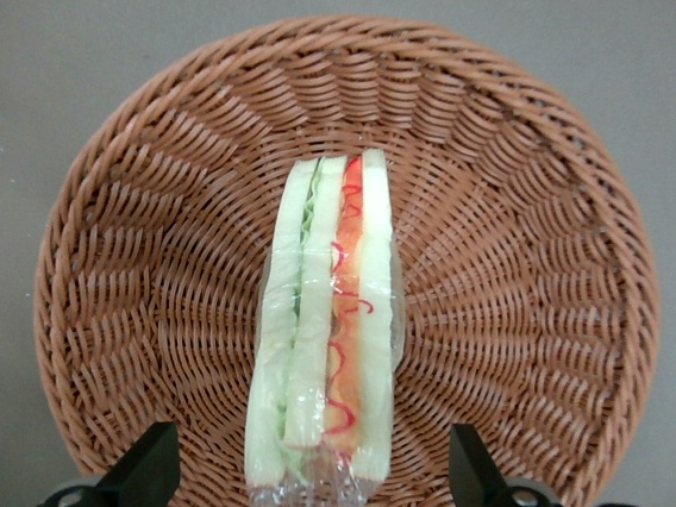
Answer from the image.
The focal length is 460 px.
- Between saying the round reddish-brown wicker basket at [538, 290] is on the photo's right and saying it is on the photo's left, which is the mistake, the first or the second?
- The second
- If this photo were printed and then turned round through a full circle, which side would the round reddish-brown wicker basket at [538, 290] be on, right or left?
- Right
